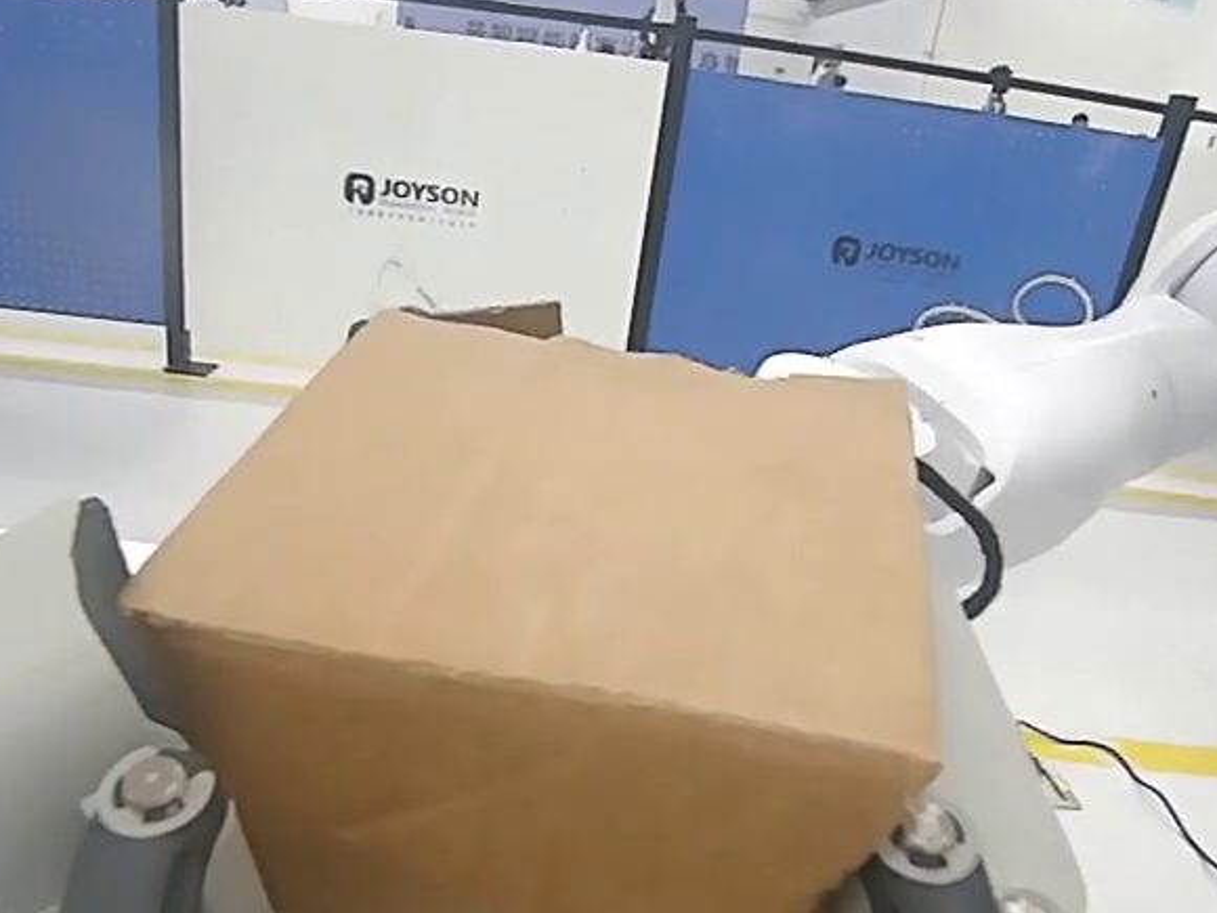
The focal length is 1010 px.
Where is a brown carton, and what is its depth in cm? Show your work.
Location: (544, 655)
Opposite edges: (184, 710), (899, 811)
Size in the image = √((899 − 184)² + (811 − 710)²) = 722 px
Real size ≈ 6.7 cm
Depth = focal length × real size / size in the image = 1010 × 6.7 / 722 = 9.4 cm
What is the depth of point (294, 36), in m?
2.790
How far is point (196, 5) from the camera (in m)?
2.760
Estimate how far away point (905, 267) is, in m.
3.042
